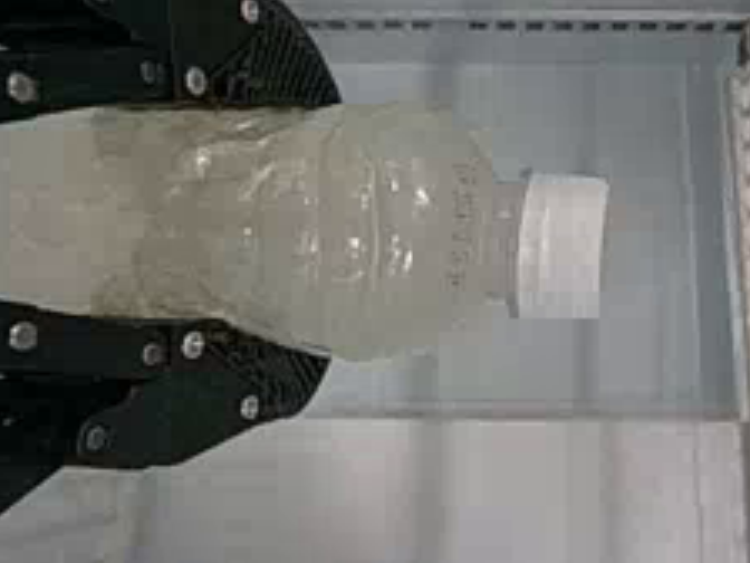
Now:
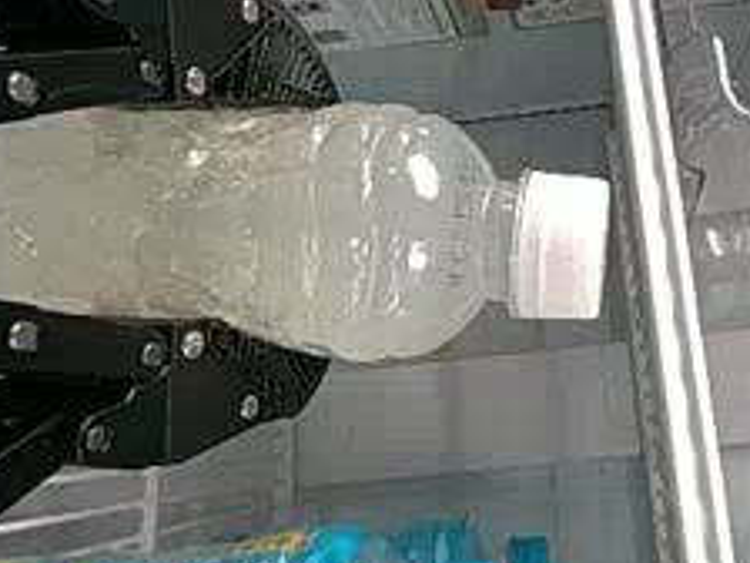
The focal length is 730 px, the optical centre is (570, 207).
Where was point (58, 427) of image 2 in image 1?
on the gripper
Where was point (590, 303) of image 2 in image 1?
moved
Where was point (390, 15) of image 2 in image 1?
out of view
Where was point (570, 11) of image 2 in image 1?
out of view
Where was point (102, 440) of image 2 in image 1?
on the gripper
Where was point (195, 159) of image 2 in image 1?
moved
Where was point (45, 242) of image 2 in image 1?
moved
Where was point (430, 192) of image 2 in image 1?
moved
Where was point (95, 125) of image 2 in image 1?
moved
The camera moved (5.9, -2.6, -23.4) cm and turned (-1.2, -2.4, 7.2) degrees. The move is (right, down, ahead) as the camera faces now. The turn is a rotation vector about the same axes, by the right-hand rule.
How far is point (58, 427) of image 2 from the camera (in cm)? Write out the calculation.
Same point in image 1: it moves with the camera, so can't triangulate
Depth ≈ 11.0 cm
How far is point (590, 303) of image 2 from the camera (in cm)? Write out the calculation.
Same point in image 1: it moved, so can't triangulate
Depth ≈ 14.6 cm
